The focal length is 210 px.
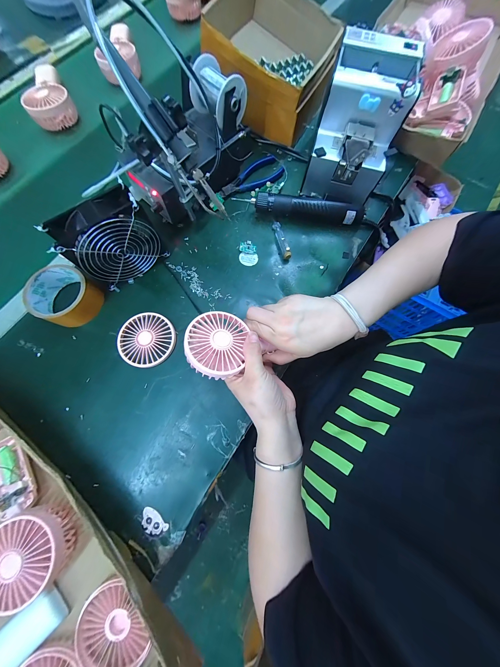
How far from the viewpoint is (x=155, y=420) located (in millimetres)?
321

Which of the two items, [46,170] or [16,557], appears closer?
[16,557]

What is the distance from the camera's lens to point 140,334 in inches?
13.34

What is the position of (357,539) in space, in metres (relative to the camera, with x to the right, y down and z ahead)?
(0.082, 0.156, 0.162)

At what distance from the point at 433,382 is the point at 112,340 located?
0.42 meters

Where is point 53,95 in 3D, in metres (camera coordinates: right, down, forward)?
(-0.394, -0.476, 0.428)

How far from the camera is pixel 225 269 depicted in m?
0.38

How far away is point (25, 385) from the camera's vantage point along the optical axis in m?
0.33

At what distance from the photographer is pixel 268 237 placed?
1.322 ft

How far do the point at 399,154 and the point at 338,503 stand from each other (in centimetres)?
62.4

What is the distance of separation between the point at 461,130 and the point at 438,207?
1.455 feet

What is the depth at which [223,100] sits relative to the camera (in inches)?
12.32

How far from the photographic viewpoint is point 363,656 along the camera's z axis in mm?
132

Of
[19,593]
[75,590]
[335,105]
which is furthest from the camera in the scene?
[335,105]

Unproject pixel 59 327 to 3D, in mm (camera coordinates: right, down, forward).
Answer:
(-311, -10, 349)

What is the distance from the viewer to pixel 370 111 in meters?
0.32

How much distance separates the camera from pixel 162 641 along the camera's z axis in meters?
0.22

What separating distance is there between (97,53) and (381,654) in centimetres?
93.5

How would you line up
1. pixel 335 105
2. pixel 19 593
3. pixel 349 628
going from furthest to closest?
pixel 335 105
pixel 19 593
pixel 349 628

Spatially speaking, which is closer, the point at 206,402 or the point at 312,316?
the point at 312,316

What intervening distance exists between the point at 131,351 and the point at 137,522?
0.763ft

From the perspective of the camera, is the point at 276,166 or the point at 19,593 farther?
the point at 276,166

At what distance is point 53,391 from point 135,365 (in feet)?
0.42
